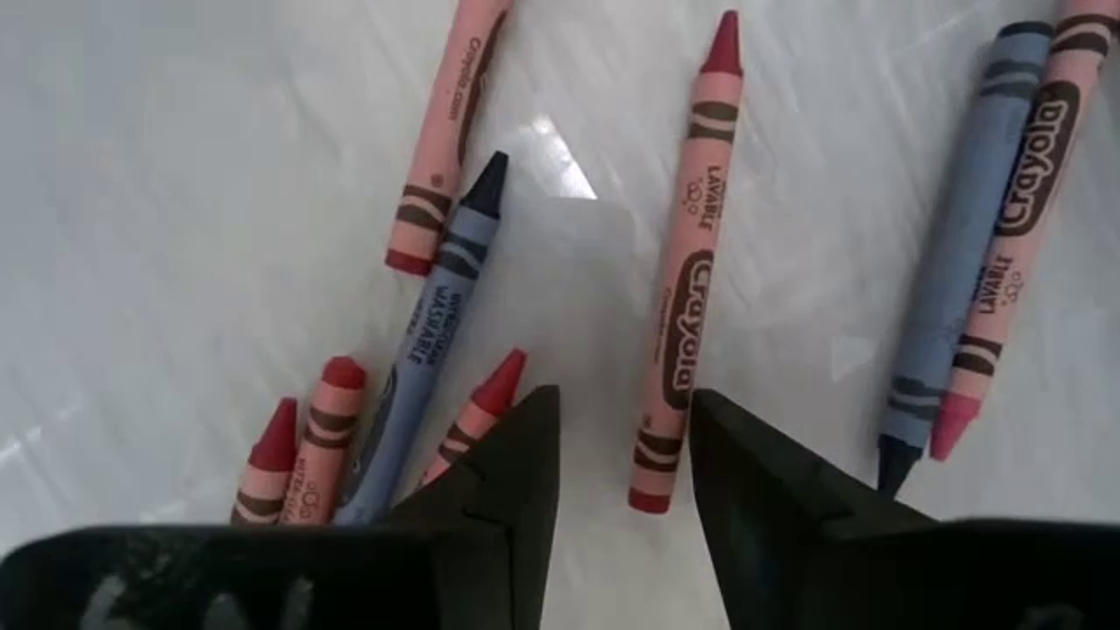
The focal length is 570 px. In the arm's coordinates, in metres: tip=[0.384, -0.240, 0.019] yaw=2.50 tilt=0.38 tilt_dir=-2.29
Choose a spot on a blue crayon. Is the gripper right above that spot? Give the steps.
Blue crayon: at (448, 287)
Where the gripper would land: (619, 413)
Offset right in the image: about -0.030 m
Offset up in the image: about 0.023 m
Image right, in the arm's axes = (cos(yaw), sin(yaw)) = (cos(2.50), sin(2.50)) = (-0.801, 0.598)
Image up, in the arm's axes = (-sin(yaw), cos(yaw)) = (-0.598, -0.801)
Move = offset right * image right + offset up * image up = -0.030 * (-0.801, 0.598) + 0.023 * (-0.598, -0.801) = (0.010, -0.036) m
New position = tip + move = (0.384, -0.240) + (0.010, -0.036) = (0.394, -0.276) m
Distance to move = sqrt(0.010^2 + (-0.036)^2) = 0.037 m
Lined up (within 0.02 m)? 0.037 >= 0.02, so no
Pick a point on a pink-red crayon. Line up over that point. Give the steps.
Pink-red crayon: at (263, 489)
Where the gripper would land: (619, 413)
Offset right in the image: about -0.060 m
Offset up in the image: about -0.010 m
Image right, in the arm's axes = (cos(yaw), sin(yaw)) = (cos(2.50), sin(2.50)) = (-0.801, 0.598)
Image up, in the arm's axes = (-sin(yaw), cos(yaw)) = (-0.598, -0.801)
Move = offset right * image right + offset up * image up = -0.060 * (-0.801, 0.598) + (-0.010) * (-0.598, -0.801) = (0.054, -0.028) m
New position = tip + move = (0.384, -0.240) + (0.054, -0.028) = (0.438, -0.268) m
Distance to move = sqrt(0.054^2 + (-0.028)^2) = 0.061 m
Lined up already (within 0.02 m)? 0.061 >= 0.02, so no
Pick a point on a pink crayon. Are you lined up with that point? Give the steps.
Pink crayon: at (718, 88)
Where the gripper would land: (619, 413)
Offset right in the image: about 0.014 m
Offset up in the image: about 0.054 m
Image right, in the arm's axes = (cos(yaw), sin(yaw)) = (cos(2.50), sin(2.50)) = (-0.801, 0.598)
Image up, in the arm's axes = (-sin(yaw), cos(yaw)) = (-0.598, -0.801)
Move = offset right * image right + offset up * image up = 0.014 * (-0.801, 0.598) + 0.054 * (-0.598, -0.801) = (-0.044, -0.035) m
New position = tip + move = (0.384, -0.240) + (-0.044, -0.035) = (0.340, -0.275) m
Distance to move = sqrt((-0.044)^2 + (-0.035)^2) = 0.056 m
Lined up (within 0.02 m)? 0.056 >= 0.02, so no
